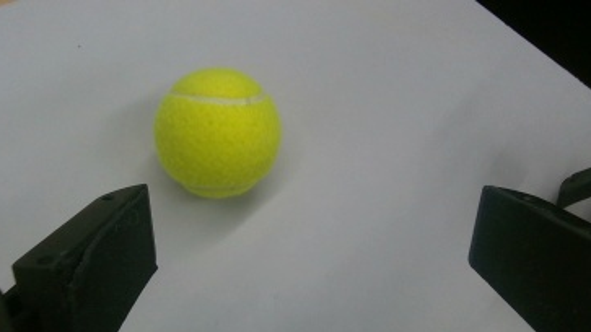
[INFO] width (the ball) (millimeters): 61
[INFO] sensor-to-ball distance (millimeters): 158
